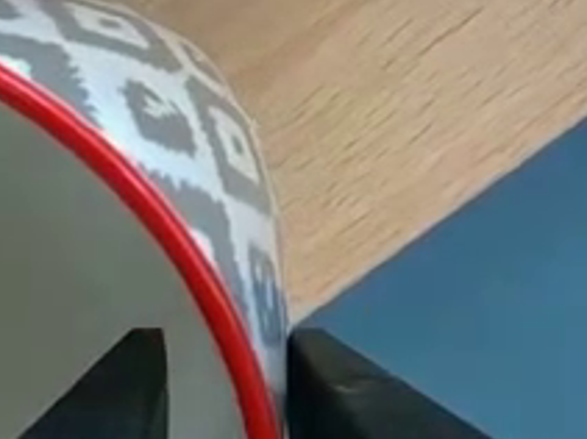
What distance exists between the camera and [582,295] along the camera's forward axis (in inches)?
9.44

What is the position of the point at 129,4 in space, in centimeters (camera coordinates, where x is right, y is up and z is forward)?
(-3.2, 4.1, 17.2)

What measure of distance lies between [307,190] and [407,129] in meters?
0.023

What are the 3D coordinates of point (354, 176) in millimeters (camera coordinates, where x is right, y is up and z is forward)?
(11, 8, 182)

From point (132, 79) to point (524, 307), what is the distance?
0.166m

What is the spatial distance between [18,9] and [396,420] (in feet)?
0.199

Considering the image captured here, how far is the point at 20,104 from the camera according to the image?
0.083 m

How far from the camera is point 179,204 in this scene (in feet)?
0.289

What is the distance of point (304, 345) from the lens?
0.335 feet

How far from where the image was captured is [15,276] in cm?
14.5

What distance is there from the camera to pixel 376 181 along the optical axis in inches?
7.17

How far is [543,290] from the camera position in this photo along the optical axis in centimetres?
24.0

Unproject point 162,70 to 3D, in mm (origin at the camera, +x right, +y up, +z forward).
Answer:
(-16, 18, 109)

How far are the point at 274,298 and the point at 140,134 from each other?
0.027m

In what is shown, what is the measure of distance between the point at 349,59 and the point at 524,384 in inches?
4.57

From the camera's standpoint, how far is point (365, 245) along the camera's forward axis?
18.6cm

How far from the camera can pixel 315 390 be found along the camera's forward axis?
94 mm
